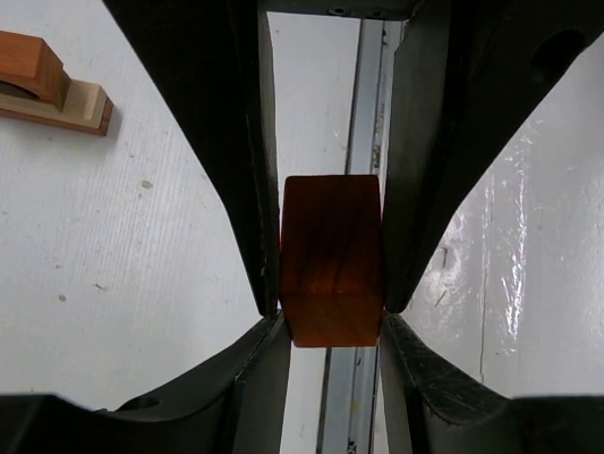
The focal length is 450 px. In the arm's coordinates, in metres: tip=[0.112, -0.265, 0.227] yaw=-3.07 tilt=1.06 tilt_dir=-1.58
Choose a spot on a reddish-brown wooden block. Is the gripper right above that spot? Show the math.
Reddish-brown wooden block: at (331, 263)
Going straight down, the gripper lands at: (333, 319)
Offset right in the image ≈ -0.003 m
Offset up in the image ≈ 0.014 m
Image right, in the arm's axes = (cos(yaw), sin(yaw)) = (cos(-3.07), sin(-3.07)) = (-0.997, -0.072)
Image up, in the arm's axes = (-sin(yaw), cos(yaw)) = (0.072, -0.997)
Move = offset right * image right + offset up * image up = -0.003 * (-0.997, -0.072) + 0.014 * (0.072, -0.997) = (0.004, -0.014) m
Target = tip + move = (0.112, -0.265) + (0.004, -0.014) = (0.116, -0.279) m
Length of the move = sqrt(0.004^2 + (-0.014)^2) = 0.015 m
Lined up (within 0.02 m)? 0.015 < 0.02, so yes
